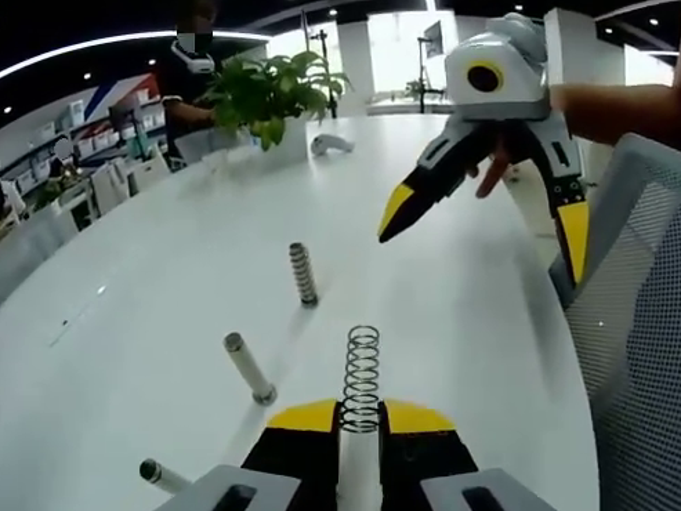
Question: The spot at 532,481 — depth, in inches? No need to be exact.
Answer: 4 inches

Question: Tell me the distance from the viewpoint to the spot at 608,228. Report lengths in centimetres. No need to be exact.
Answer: 18 centimetres

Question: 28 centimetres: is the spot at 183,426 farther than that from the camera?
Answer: no

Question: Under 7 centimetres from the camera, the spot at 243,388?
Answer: no

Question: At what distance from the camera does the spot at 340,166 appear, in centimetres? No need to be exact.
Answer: 64 centimetres

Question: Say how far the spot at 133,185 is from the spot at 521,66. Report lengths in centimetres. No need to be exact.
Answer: 315 centimetres

